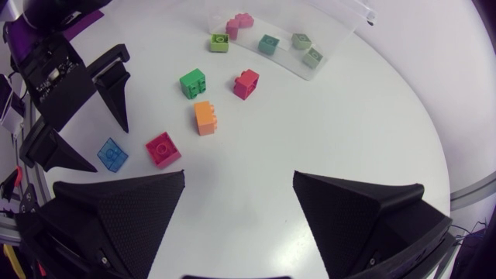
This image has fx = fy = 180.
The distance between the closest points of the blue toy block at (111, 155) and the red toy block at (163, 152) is 33 mm.
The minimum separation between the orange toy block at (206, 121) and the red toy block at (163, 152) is 34 mm.
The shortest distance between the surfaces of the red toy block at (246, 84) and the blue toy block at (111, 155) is 173 mm.
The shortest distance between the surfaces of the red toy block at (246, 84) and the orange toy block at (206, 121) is 49 mm.
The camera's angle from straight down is 24°.
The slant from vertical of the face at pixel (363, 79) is 90°.
